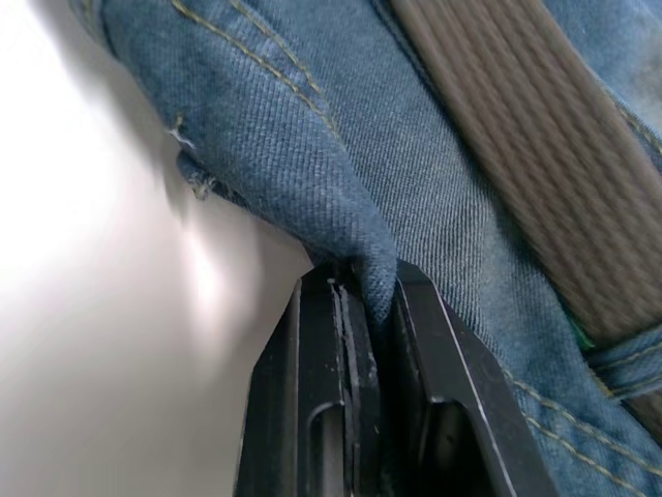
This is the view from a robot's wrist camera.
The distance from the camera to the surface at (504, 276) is 3.9 inches.
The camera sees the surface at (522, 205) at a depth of 4.0 inches.
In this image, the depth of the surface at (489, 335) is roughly 3.6 inches.
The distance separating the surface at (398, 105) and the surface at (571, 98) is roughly 1.7 inches.
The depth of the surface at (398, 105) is 4.1 inches.
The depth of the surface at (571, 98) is 3.9 inches.
